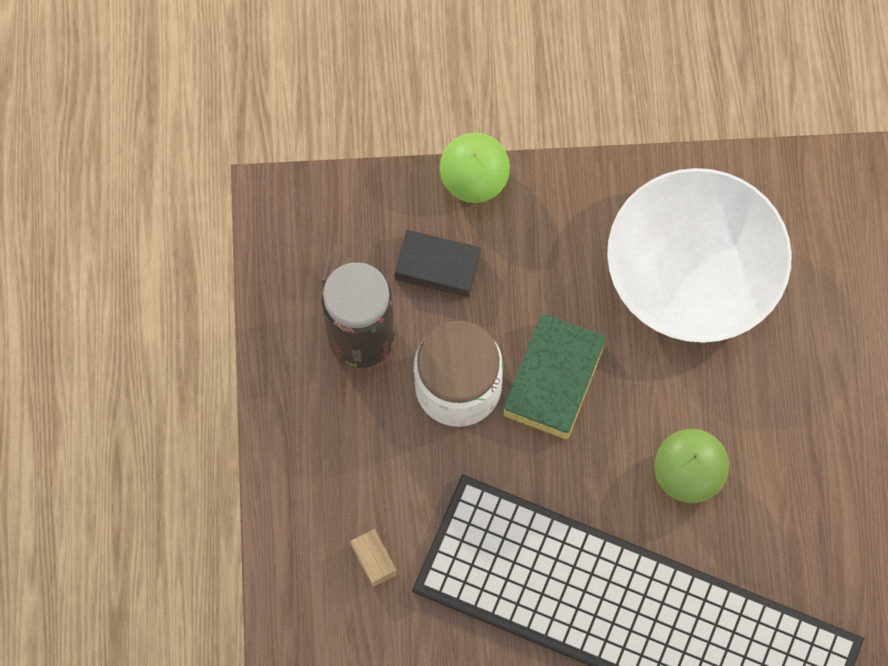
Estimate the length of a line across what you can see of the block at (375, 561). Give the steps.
Real span ≈ 5.1 cm
Opposite edges: (362, 535), (385, 579)
Span in pixels = sqrt((385 - 362)^2 + (579 - 535)^2) = 50 px
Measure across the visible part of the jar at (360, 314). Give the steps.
Real span ≈ 6.9 cm
Opposite edges: (324, 319), (393, 311)
Span in pixels = sqrt((393 - 324)^2 + (319 - 311)^2) = 69 px
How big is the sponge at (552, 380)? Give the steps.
Real span ≈ 11.4 cm
Opposite edges: (534, 427), (574, 325)
Span in pixels = sqrt((574 - 534)^2 + (427 - 325)^2) = 110 px
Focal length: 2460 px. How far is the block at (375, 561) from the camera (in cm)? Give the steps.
Distance from the camera = focal length * real span / span in pixels = 2460 * 5.1 / 50 = 250.9 cm
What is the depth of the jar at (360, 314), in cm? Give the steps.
Distance from the camera = focal length * real span / span in pixels = 2460 * 6.9 / 69 = 246.0 cm
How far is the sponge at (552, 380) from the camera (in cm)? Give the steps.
Distance from the camera = focal length * real span / span in pixels = 2460 * 11.4 / 110 = 254.9 cm
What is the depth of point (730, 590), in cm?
246.3
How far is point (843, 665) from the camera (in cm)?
243.7
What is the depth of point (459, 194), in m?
2.563
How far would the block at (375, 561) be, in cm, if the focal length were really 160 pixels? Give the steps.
Distance from the camera = focal length * real span / span in pixels = 160 * 5.1 / 50 = 16.3 cm
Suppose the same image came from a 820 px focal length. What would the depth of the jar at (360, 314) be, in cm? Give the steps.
Distance from the camera = focal length * real span / span in pixels = 820 * 6.9 / 69 = 82.0 cm
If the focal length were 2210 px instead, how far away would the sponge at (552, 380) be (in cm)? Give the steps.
Distance from the camera = focal length * real span / span in pixels = 2210 * 11.4 / 110 = 229.0 cm
